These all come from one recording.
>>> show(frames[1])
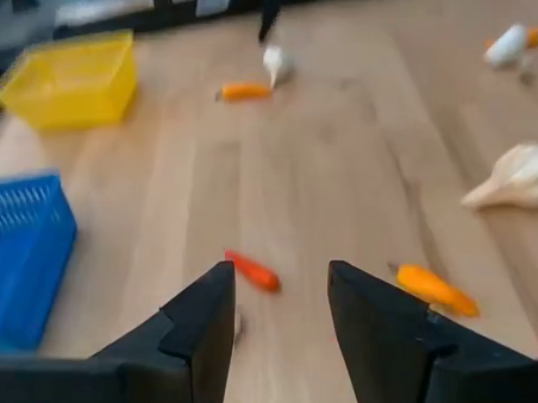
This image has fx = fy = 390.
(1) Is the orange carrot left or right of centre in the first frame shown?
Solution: Right
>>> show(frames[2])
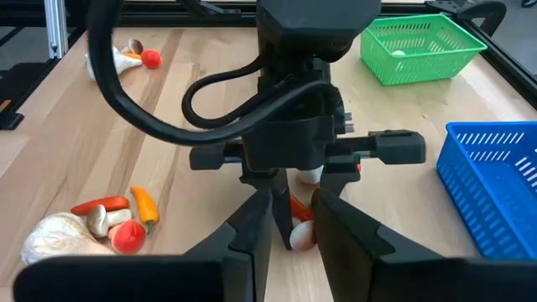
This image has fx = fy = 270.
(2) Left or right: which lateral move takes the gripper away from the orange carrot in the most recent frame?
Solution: Right
